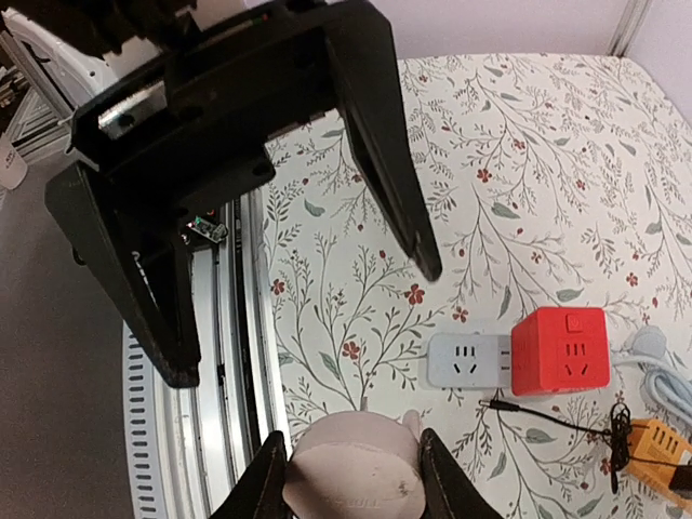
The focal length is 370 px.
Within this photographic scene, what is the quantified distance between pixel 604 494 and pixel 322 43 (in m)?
0.398

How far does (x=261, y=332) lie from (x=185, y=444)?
0.131 meters

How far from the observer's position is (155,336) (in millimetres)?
93

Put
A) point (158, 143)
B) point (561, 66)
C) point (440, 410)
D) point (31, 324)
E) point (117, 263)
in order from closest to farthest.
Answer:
point (117, 263)
point (158, 143)
point (440, 410)
point (31, 324)
point (561, 66)

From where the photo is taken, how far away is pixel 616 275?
1.061ft

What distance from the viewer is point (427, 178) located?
0.389 meters

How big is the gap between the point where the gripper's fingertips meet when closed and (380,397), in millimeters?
216

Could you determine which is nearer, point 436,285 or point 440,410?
point 440,410

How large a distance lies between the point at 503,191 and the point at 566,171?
3.88 inches

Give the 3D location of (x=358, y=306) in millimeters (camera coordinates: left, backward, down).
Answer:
(-10, -334, 45)

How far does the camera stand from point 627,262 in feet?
1.077

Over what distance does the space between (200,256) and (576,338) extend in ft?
1.158

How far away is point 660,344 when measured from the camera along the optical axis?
10.08 inches

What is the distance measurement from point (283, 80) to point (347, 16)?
0.095 ft

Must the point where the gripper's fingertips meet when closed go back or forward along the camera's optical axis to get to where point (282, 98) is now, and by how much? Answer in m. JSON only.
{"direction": "forward", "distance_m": 0.033}

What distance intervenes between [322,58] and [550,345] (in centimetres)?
22.3

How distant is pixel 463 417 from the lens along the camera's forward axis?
0.928 feet

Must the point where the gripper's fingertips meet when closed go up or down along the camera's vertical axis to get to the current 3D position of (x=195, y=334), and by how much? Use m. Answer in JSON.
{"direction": "up", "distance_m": 0.026}

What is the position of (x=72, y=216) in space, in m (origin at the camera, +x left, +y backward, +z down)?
(0.083, -0.089, -0.012)

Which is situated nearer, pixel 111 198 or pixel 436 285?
pixel 111 198

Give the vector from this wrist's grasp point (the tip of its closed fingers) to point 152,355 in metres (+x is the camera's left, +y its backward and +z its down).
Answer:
(0.057, 0.000, -0.025)

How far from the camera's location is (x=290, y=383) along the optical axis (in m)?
0.307

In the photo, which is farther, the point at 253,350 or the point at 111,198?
the point at 253,350

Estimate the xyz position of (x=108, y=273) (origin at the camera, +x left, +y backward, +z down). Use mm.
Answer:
(69, -91, 5)

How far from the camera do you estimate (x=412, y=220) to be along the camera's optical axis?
95mm

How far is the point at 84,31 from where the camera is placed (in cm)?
6.4

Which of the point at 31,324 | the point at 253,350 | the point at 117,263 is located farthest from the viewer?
the point at 31,324
